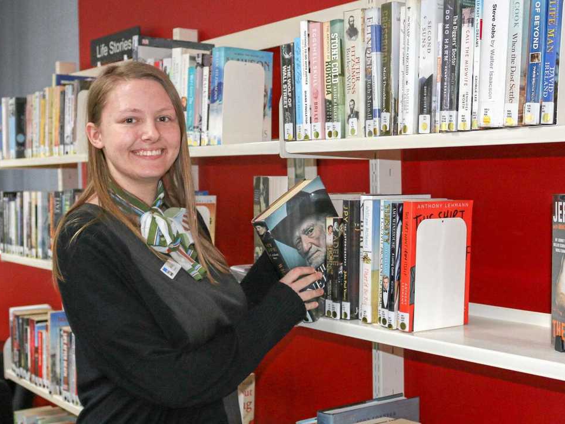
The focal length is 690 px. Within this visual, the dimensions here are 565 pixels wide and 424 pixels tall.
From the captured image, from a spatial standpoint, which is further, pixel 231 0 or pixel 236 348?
pixel 231 0

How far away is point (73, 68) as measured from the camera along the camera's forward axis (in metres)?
3.23

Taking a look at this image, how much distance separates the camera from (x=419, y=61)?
4.51 ft

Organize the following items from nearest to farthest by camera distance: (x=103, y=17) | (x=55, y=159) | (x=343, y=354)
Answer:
(x=343, y=354) < (x=55, y=159) < (x=103, y=17)

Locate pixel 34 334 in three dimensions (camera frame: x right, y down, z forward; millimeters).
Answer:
(-1039, 512, 2867)

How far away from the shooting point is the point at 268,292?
4.95ft

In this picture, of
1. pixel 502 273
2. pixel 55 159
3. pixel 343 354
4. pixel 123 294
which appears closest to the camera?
pixel 123 294

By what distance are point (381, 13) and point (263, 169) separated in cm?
100

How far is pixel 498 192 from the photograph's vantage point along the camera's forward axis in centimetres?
168

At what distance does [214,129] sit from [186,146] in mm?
209

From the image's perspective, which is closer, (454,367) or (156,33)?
(454,367)

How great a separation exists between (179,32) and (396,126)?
54.0 inches

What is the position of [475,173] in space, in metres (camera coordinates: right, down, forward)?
(0.48, -0.10, 1.73)

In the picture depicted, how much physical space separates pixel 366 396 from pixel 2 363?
1972 mm

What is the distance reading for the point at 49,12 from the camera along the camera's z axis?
12.3 feet

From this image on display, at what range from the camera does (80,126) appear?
249 cm

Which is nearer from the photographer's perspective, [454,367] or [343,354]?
[454,367]

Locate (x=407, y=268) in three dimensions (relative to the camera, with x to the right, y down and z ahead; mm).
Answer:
(256, 116, 1429)

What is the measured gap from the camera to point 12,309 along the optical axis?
10.6 feet

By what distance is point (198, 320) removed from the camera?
1516mm

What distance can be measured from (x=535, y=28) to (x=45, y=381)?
233 cm

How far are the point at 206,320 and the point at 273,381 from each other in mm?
941

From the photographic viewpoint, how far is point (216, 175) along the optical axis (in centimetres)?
259
